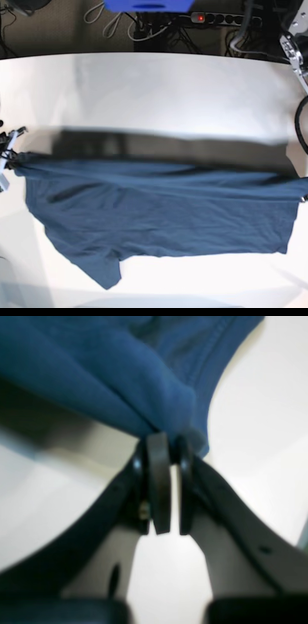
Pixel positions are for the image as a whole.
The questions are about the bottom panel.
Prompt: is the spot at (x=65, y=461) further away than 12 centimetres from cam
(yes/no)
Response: yes

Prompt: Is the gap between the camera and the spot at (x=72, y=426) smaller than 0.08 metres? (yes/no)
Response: no

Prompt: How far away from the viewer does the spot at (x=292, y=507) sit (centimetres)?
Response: 22.1 centimetres

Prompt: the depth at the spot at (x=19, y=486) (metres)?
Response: 0.193 metres

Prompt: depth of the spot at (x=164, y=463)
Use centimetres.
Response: 9.6 centimetres

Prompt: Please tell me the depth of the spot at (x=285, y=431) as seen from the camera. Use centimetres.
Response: 21.3 centimetres

